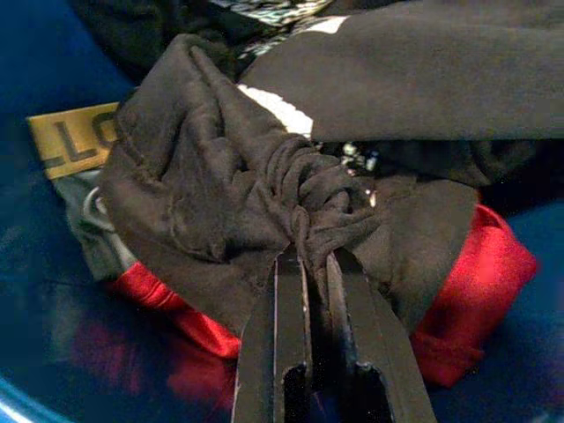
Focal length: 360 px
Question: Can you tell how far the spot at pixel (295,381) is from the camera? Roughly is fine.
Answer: Roughly 0.06m.

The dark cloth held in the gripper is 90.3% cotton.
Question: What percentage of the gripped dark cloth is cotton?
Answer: The gripped dark cloth is 90.3% cotton.

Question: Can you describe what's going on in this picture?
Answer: A gripper is pinching a dark piece of clothing from a pile of clothes inside what looks like a blue container.

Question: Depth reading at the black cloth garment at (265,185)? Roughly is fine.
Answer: Maybe 0.13m.

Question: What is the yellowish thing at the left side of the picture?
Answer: It is a yellowish patch with dark lettering on it.

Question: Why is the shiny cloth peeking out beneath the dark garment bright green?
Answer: The shiny cloth beneath the dark garment is actually red, not green.

